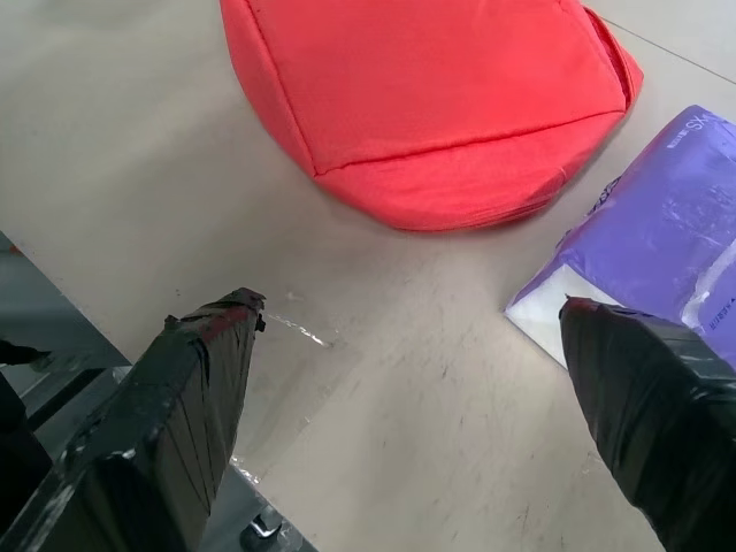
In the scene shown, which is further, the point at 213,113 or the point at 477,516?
the point at 213,113

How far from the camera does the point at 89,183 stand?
223 mm

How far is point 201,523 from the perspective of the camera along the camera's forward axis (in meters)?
0.071

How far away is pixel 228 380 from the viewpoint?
0.081m

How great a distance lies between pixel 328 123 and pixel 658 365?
0.617ft

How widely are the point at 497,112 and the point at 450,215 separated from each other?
0.072 meters

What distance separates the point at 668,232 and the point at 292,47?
199 millimetres

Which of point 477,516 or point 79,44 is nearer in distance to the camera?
point 477,516

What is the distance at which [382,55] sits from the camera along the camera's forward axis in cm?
25.1

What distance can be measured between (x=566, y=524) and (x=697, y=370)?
0.129 metres

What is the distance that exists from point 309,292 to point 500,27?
205 mm

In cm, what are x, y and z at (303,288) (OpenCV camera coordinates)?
(-2.5, 0.7, 20.4)

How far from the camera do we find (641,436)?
0.231 feet

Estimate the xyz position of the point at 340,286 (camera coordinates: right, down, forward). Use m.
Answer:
(-0.008, 0.007, 0.206)

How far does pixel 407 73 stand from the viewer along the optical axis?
0.248 meters

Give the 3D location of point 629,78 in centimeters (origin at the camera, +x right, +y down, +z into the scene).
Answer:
(17.0, -12.0, 28.2)

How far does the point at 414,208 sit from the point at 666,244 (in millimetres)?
101

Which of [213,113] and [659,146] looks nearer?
[659,146]

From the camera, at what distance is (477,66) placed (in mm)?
258

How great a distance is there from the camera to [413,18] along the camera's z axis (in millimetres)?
265

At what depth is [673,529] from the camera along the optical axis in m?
0.064
